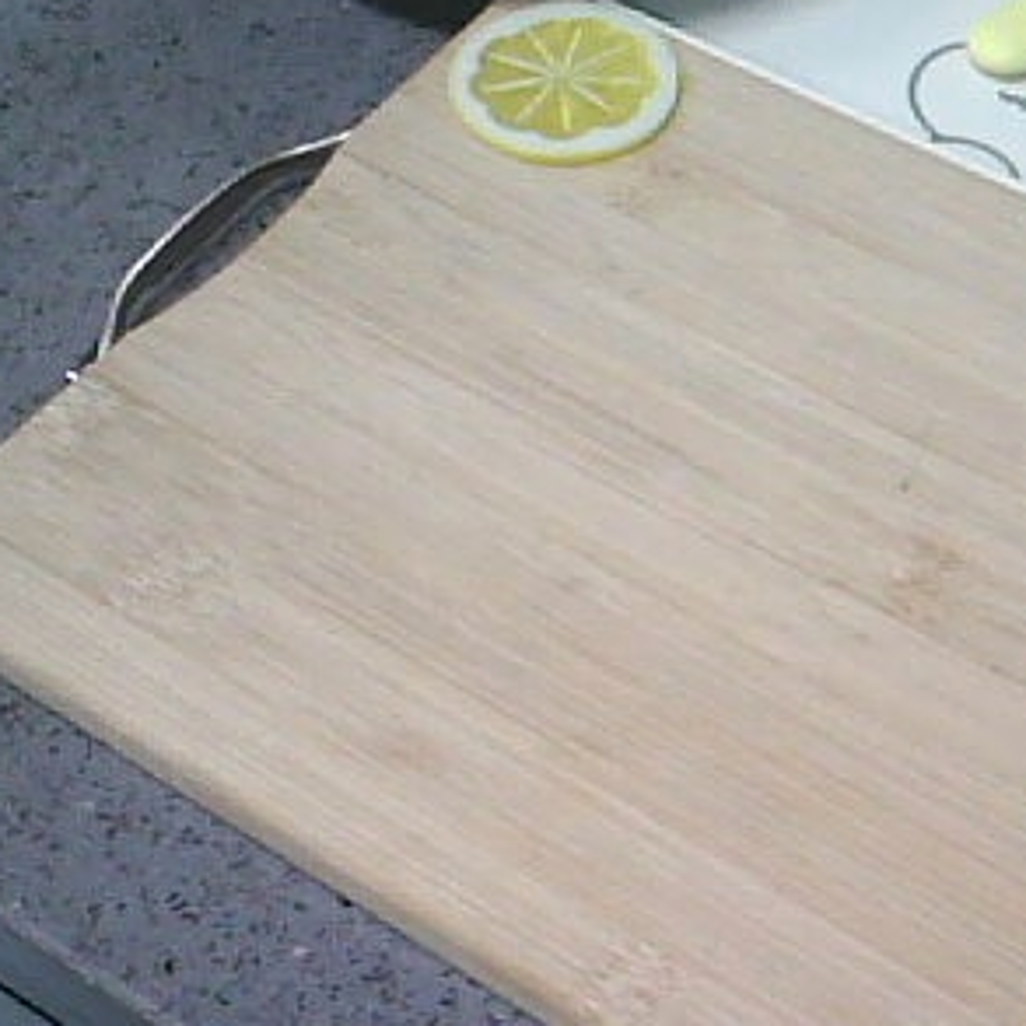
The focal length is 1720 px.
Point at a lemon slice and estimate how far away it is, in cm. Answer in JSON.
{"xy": [558, 78], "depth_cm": 44.4}
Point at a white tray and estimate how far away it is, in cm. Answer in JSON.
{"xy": [852, 1], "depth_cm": 49.2}
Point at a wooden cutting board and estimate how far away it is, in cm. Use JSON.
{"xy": [751, 576], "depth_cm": 36.8}
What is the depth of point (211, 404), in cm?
38.9
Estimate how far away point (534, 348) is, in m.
0.40
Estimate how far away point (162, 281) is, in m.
0.42
